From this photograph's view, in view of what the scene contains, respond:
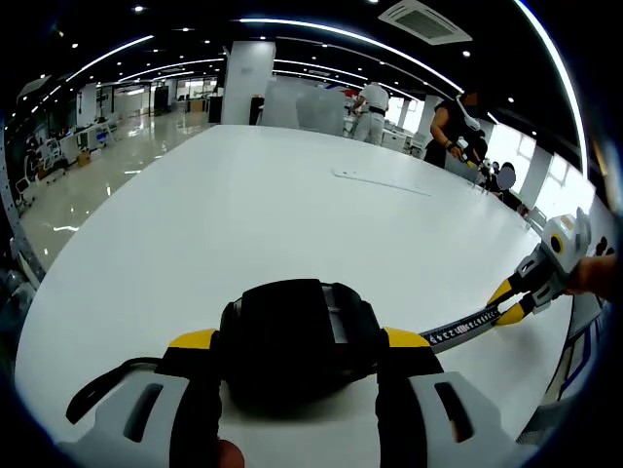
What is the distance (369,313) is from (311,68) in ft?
22.200

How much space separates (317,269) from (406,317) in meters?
0.106

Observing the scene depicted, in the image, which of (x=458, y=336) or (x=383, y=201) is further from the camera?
(x=383, y=201)

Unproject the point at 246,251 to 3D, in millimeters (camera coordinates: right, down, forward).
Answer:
(-66, 15, 214)

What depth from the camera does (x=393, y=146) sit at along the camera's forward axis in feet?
9.620

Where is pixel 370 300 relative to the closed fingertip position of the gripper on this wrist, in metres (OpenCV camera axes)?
(0.058, 0.004, 0.076)

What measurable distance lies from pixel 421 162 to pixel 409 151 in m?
3.913

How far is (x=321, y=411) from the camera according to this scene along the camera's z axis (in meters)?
0.103

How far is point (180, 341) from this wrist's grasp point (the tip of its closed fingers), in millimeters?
76

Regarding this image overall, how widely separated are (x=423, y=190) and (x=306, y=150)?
0.379m

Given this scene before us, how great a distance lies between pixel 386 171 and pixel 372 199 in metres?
0.280

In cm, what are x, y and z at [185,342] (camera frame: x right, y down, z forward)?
(-5.9, 5.1, 7.7)

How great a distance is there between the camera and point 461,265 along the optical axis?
27.0 centimetres

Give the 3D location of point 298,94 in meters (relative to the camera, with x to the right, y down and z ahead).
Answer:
(-0.051, -0.757, 0.903)

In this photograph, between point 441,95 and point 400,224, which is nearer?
point 400,224

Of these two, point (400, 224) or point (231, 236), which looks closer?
point (231, 236)

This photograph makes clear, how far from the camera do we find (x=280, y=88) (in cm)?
87.6

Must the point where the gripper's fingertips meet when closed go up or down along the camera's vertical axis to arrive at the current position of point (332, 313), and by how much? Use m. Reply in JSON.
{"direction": "up", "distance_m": 0.029}

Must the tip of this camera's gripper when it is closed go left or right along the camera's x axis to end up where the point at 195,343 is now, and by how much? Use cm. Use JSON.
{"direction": "left", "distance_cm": 5.7}

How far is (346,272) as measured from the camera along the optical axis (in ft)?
0.713

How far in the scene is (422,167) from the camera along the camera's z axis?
0.888 metres

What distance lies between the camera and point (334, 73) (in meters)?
4.700

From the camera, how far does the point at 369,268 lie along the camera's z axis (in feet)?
0.750

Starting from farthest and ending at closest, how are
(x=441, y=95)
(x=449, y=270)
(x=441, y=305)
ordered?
(x=441, y=95)
(x=449, y=270)
(x=441, y=305)

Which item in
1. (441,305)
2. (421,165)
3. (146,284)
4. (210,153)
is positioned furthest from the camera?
(421,165)

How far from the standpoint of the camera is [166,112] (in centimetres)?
376.4

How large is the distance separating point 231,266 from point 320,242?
0.110m
